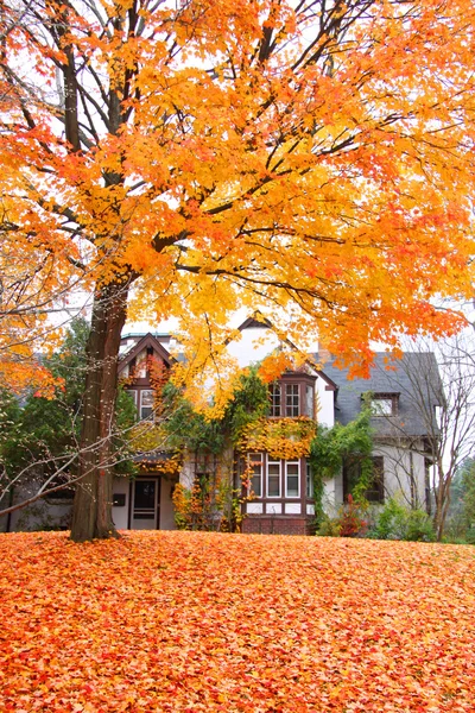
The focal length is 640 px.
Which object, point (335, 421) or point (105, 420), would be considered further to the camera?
point (335, 421)

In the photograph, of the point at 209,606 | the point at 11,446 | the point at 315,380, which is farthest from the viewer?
the point at 315,380

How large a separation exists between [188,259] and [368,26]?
5.88 metres

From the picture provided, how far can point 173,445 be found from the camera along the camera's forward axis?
21719 millimetres

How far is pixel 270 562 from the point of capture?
9711mm

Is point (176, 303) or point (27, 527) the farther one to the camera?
point (27, 527)

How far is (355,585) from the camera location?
875 centimetres

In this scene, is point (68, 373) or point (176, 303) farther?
point (68, 373)

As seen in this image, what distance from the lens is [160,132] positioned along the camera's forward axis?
8289 millimetres

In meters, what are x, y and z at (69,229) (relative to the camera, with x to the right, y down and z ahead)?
(-2.58, -1.95, 9.82)

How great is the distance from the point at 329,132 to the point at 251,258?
7.52ft

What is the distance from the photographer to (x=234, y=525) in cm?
2136

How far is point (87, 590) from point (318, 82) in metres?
6.73

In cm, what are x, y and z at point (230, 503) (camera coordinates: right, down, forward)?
(-22, 489, 2128)

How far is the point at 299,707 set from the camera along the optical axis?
5.24 metres

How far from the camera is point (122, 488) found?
23625mm

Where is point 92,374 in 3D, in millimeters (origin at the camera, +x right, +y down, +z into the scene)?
(-2405, 304, 10555)

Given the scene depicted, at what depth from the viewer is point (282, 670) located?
583 cm

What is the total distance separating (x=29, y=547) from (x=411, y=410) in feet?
55.1

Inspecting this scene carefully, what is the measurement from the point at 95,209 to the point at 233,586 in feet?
17.9

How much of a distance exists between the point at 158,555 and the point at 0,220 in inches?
208

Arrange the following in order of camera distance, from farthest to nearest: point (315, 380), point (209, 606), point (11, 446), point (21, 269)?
1. point (315, 380)
2. point (11, 446)
3. point (209, 606)
4. point (21, 269)

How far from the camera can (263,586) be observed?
8258 mm
